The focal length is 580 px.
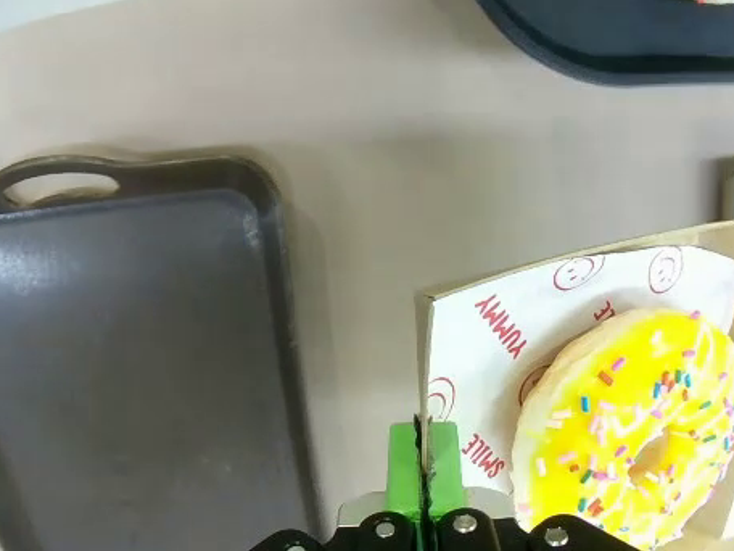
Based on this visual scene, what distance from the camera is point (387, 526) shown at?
0.103 m

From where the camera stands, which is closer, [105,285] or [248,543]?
[105,285]

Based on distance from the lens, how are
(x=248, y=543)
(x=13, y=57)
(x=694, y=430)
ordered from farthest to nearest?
(x=248, y=543)
(x=13, y=57)
(x=694, y=430)

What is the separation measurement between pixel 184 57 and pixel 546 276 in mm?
266

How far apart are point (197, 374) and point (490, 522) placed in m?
0.294

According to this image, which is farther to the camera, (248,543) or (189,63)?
(248,543)

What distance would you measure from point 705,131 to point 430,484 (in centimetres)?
32.1

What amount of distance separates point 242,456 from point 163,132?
0.214 metres

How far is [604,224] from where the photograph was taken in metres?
0.339

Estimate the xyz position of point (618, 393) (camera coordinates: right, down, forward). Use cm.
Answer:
(7.1, 3.4, 15.1)

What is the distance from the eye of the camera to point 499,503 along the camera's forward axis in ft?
0.375

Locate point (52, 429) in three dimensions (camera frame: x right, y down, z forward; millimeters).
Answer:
(-233, 111, 374)

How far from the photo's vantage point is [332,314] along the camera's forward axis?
0.353m

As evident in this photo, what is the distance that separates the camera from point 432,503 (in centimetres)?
11.4

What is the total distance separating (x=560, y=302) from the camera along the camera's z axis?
0.145 metres

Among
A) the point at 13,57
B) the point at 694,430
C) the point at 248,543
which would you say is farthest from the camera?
the point at 248,543

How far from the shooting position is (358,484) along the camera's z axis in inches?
15.08

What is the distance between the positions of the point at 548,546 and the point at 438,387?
2.20 inches

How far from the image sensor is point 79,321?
35.5 centimetres

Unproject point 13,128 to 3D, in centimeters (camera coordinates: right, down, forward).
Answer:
(-23.3, -9.5, 32.4)

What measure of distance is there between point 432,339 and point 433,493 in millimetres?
37

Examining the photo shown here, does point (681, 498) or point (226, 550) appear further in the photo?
point (226, 550)

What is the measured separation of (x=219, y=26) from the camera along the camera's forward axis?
31.2 centimetres
